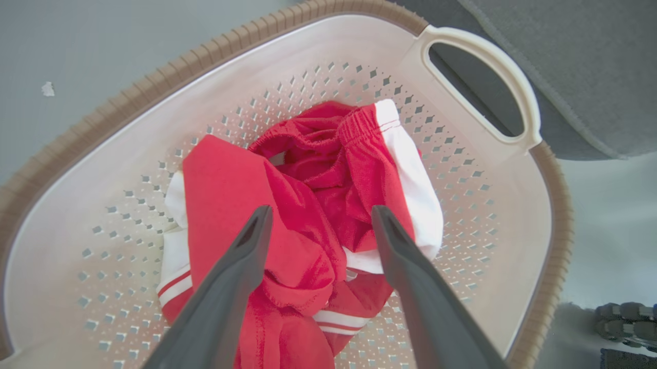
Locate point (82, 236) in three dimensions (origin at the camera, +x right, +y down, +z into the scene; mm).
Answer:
(-142, 35, 137)

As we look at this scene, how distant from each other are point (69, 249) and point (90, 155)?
0.06m

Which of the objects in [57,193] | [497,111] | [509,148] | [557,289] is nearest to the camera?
[57,193]

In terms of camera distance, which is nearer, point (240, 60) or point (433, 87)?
point (240, 60)

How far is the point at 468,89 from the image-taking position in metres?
0.32

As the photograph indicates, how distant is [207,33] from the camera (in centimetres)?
32.4

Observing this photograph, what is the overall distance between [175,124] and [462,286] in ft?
0.73

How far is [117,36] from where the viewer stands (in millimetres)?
289

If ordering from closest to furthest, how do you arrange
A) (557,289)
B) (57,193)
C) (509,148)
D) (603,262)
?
(57,193), (557,289), (509,148), (603,262)

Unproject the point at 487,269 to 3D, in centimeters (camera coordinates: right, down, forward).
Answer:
(11.4, 6.7, 17.6)

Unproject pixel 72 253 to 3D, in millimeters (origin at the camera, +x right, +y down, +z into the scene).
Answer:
(-147, 45, 135)

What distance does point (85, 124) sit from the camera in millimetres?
107

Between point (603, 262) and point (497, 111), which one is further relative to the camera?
point (603, 262)

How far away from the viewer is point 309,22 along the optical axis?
156 mm

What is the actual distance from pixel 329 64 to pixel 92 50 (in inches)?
11.54

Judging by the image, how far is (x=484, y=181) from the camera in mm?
195

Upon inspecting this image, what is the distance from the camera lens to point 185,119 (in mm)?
150

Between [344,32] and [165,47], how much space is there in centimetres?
25.7

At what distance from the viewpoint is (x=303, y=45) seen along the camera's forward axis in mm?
170

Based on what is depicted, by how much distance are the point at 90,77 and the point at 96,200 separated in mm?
227

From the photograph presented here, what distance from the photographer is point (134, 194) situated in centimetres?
15.6

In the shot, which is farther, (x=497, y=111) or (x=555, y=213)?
(x=497, y=111)

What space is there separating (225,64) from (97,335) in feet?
0.59
